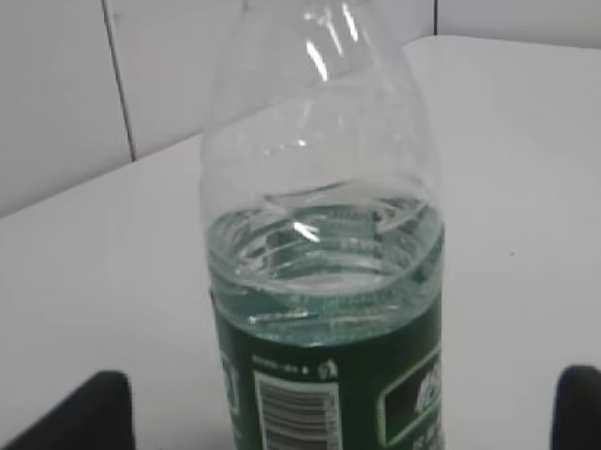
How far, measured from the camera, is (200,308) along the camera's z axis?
31.8 centimetres

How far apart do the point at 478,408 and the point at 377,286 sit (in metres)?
0.107

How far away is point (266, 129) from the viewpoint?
1.713ft

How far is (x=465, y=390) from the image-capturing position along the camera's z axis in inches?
10.19

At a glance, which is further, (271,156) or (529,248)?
(271,156)

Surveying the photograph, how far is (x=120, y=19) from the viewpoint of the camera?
1.517ft

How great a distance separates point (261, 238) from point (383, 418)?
5.2cm

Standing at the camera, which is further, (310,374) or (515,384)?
(515,384)

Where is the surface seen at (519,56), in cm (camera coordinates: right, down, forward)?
(19.6, -15.1, 63.7)

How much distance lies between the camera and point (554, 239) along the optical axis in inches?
13.80

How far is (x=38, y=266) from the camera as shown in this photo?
14.40 inches

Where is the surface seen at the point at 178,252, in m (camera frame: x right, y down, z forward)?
(-0.062, 0.014, 0.366)

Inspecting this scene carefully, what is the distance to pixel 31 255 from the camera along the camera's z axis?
37.6 cm

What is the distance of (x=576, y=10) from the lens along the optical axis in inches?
26.14

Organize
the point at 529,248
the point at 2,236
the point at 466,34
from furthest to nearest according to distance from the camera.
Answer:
the point at 466,34 → the point at 2,236 → the point at 529,248

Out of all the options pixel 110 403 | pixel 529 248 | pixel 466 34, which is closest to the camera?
pixel 110 403

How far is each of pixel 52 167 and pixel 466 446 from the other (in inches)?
12.51

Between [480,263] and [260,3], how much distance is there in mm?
313

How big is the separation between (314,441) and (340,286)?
0.127ft

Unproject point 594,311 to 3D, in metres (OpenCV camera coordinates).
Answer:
(0.121, 0.036, 0.295)

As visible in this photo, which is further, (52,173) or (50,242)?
(52,173)

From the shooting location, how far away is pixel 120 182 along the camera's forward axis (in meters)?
0.456

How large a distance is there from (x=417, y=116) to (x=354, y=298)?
1.232ft
